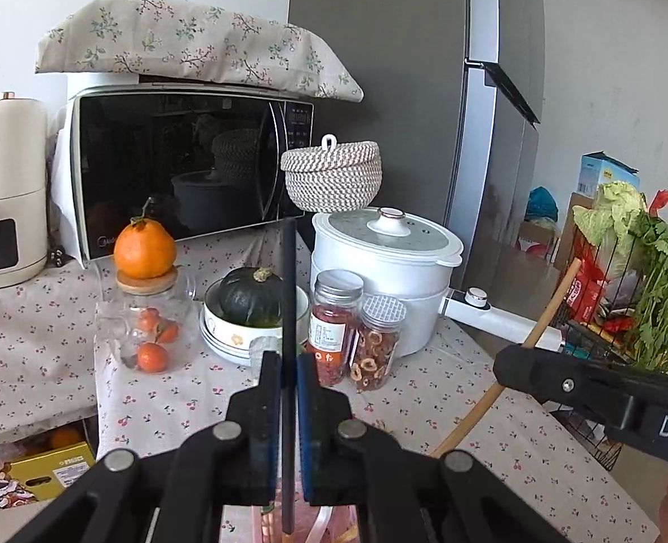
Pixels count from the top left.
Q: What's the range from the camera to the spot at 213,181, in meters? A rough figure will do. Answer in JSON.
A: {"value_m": 0.54}
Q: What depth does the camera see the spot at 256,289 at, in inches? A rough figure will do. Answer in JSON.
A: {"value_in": 18}
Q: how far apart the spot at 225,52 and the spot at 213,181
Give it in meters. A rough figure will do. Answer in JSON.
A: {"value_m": 0.22}
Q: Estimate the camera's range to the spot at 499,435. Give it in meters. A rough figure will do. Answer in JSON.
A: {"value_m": 0.39}
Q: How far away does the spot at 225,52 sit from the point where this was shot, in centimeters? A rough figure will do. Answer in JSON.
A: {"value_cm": 44}
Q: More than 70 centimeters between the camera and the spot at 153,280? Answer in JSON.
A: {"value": false}
